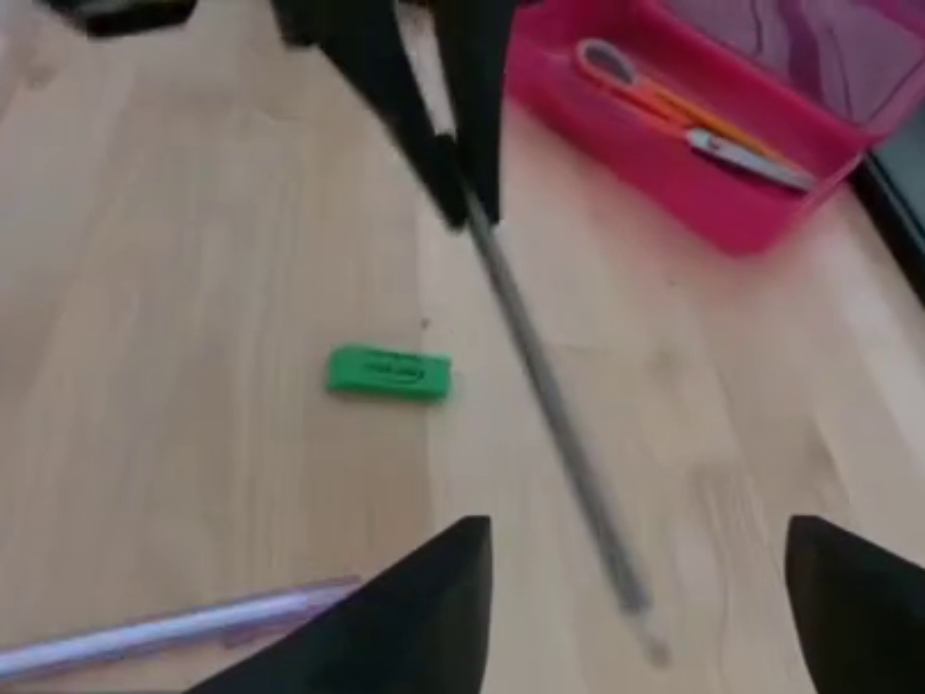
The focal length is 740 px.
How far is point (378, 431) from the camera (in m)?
0.288
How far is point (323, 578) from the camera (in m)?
0.247
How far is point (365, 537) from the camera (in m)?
0.260
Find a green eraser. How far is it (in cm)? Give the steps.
Position in the image: (388, 374)
Edges: (329, 366), (451, 382)
Span in pixels = √((451 - 329)² + (382 - 366)²) = 123 px
Real span ≈ 4.9 cm
Depth = focal length × real span / span in pixels = 740 × 4.9 / 123 = 29.5 cm
